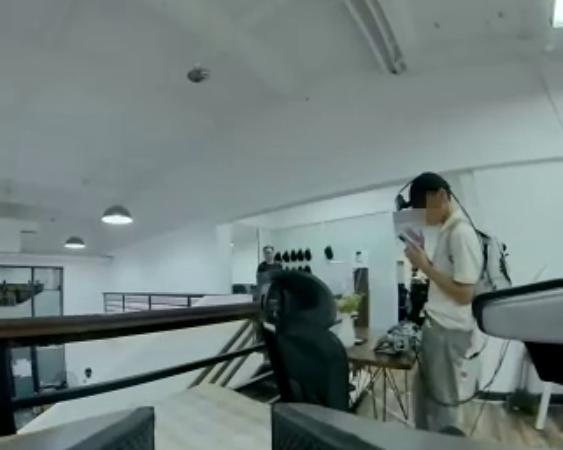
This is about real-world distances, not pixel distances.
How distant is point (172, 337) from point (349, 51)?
11.586 ft

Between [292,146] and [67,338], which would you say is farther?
[292,146]

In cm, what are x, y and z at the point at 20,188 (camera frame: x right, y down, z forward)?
(-459.8, -94.1, 340.6)

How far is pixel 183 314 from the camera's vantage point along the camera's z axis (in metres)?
0.858

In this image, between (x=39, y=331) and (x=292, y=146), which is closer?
(x=39, y=331)

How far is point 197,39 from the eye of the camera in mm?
2378

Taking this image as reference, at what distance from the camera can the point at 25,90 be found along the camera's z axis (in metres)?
2.017

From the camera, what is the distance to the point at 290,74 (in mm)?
3103

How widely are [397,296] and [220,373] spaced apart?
2.982 metres

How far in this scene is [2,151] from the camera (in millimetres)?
2542

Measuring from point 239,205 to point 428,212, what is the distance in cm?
285.1

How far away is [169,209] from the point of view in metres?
4.492

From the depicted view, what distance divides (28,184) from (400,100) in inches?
224.62

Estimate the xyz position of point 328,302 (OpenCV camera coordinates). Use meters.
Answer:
(0.122, 0.187, 0.648)

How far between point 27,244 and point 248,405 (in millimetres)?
6300

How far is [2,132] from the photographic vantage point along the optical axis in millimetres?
2287

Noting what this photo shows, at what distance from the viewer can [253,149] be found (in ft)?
12.307

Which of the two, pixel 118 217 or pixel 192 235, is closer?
pixel 118 217

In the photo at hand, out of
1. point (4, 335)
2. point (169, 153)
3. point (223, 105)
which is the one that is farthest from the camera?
point (169, 153)

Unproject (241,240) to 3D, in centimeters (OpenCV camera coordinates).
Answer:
(-71.2, 27.4, 473.5)

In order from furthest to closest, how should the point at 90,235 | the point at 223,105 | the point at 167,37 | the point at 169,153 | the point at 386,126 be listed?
the point at 90,235
the point at 169,153
the point at 223,105
the point at 386,126
the point at 167,37

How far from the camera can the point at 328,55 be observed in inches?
112.82

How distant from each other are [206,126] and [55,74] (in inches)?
80.98
